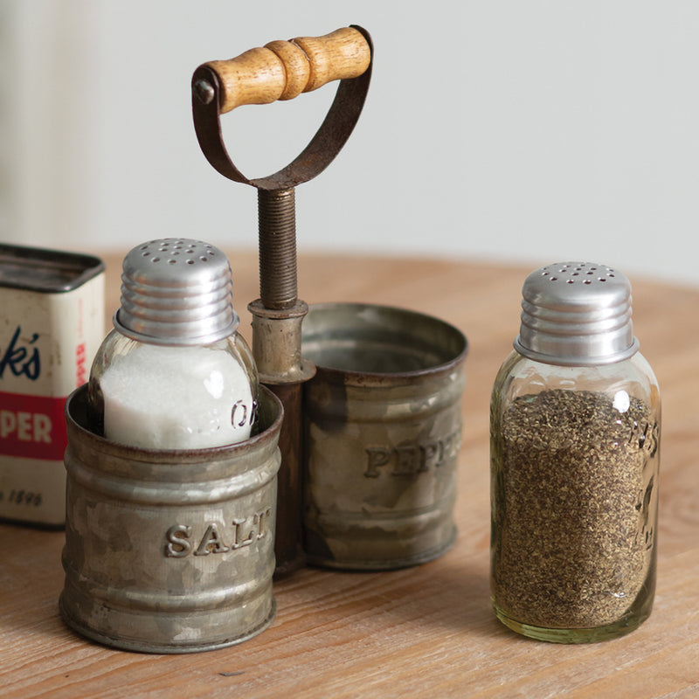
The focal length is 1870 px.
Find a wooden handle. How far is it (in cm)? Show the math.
Pixel: (291, 67)
Edges: (221, 86), (370, 48)
Span in the image = √((370 − 221)² + (86 − 48)²) = 154 px
Physical span ≈ 4.3 cm
Depth = focal length × physical span ÷ span in the image = 1870 × 4.3 ÷ 154 = 52.2 cm
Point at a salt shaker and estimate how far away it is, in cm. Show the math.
Pixel: (574, 461)
Edges: (571, 642), (577, 262)
Span in the image = √((577 − 571)² + (642 − 262)²) = 380 px
Physical span ≈ 10.8 cm
Depth = focal length × physical span ÷ span in the image = 1870 × 10.8 ÷ 380 = 53.1 cm
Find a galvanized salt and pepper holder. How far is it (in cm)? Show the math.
Pixel: (332, 389)
Edges: (271, 44), (389, 564)
Span in the image = √((389 − 271)² + (564 − 44)²) = 533 px
Physical span ≈ 16.2 cm
Depth = focal length × physical span ÷ span in the image = 1870 × 16.2 ÷ 533 = 56.8 cm
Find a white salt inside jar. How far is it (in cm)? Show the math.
Pixel: (176, 398)
Edges: (103, 395), (253, 404)
Span in the image = √((253 − 103)² + (404 − 395)²) = 150 px
Physical span ≈ 4.1 cm
Depth = focal length × physical span ÷ span in the image = 1870 × 4.1 ÷ 150 = 51.1 cm
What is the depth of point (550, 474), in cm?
52.6
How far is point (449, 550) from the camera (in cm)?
60.0
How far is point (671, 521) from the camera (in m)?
0.621
